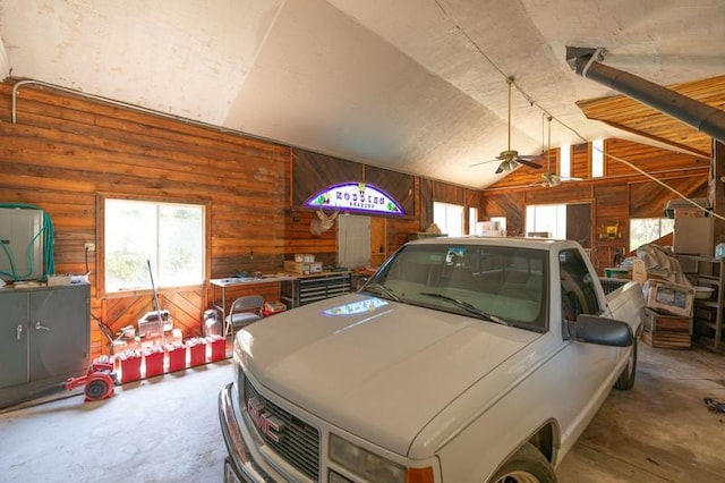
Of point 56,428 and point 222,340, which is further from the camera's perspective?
point 222,340

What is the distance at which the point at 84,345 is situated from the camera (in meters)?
3.38

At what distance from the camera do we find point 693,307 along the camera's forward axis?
4859 mm

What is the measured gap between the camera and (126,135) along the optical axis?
14.0ft

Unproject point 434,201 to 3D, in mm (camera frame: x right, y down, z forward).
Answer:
(2117, -1183, 9359)

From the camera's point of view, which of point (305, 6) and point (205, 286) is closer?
point (305, 6)

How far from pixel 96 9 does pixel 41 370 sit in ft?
11.8

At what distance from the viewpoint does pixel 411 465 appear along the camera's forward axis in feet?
2.93

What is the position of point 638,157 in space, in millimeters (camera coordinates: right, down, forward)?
(7405, -2266, 8539)

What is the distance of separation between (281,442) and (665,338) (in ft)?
18.4

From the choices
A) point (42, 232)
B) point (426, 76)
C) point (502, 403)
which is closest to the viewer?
point (502, 403)

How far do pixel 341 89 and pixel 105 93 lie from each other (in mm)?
3092

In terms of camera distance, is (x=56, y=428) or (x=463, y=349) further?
(x=56, y=428)

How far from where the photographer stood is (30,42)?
10.8ft

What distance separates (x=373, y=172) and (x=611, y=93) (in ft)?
15.1

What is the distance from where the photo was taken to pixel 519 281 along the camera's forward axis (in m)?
1.82

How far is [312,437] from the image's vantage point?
3.73 feet

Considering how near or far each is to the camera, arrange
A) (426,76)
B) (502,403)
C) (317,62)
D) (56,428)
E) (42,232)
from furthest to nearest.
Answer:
(426,76), (317,62), (42,232), (56,428), (502,403)

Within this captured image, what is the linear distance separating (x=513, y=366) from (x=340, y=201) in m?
5.75

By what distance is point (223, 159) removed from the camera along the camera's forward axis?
16.8 feet

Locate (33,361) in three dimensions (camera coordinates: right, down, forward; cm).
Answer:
(-320, 116, 310)

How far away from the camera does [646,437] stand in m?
2.43

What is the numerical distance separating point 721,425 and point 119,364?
5.61 m
